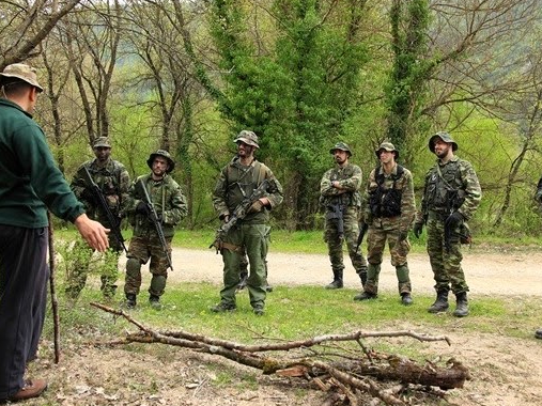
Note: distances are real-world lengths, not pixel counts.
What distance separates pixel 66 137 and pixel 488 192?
16.1 meters

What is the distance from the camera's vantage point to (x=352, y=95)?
17.5m

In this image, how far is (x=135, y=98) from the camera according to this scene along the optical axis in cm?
2440

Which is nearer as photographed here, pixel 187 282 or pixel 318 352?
pixel 318 352

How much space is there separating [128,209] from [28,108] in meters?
3.78

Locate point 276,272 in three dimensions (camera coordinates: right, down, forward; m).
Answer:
(0.11, 1.44, 11.17)

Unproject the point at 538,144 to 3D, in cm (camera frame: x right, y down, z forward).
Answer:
(937, -204, 1901)

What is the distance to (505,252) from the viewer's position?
44.4ft

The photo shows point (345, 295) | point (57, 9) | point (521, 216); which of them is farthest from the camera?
point (521, 216)

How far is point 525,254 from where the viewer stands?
13195 mm

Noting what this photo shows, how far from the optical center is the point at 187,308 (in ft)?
24.8

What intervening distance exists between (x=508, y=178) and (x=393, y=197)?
11.7 metres

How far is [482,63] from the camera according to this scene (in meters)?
16.0

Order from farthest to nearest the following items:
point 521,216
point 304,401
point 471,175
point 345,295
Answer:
point 521,216 > point 345,295 > point 471,175 > point 304,401

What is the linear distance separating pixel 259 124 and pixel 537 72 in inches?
341

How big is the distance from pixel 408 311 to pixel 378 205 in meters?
1.62

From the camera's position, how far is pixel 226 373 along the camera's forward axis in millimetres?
4387

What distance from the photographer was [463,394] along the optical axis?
4.36 metres

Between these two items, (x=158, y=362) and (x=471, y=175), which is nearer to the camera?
(x=158, y=362)

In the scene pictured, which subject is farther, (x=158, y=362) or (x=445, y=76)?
(x=445, y=76)

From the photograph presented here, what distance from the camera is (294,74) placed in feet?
54.4

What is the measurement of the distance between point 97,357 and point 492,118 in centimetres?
1637

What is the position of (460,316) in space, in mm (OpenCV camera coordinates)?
(2514, 1513, 7179)
